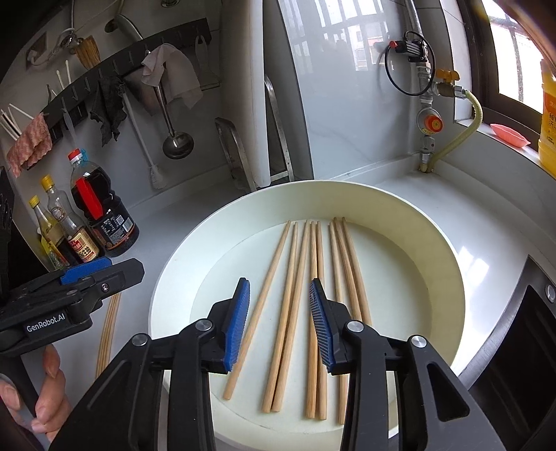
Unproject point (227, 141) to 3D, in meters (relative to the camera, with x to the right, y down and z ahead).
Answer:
(-0.119, -0.217, 0.441)

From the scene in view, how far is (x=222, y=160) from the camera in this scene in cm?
51.5

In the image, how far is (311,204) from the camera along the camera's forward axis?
0.953 feet

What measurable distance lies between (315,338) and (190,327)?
0.134 meters

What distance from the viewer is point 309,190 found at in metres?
0.280

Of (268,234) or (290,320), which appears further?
(268,234)

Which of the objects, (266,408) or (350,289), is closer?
(266,408)

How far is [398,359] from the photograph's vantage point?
6.1 centimetres

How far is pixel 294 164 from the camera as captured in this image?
1.158ft

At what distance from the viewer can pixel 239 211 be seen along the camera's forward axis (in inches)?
11.00

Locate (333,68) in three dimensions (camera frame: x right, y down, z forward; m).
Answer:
(0.081, -0.252, 0.239)

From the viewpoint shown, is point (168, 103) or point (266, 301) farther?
point (168, 103)

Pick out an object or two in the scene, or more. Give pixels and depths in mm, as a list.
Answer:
- round white basin (448,264): 148 mm

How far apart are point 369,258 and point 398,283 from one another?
4.7cm

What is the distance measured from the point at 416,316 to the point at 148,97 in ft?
1.934

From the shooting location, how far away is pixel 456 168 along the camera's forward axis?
12.74 inches

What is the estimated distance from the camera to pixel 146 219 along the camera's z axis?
48.5cm

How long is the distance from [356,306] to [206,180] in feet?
1.556
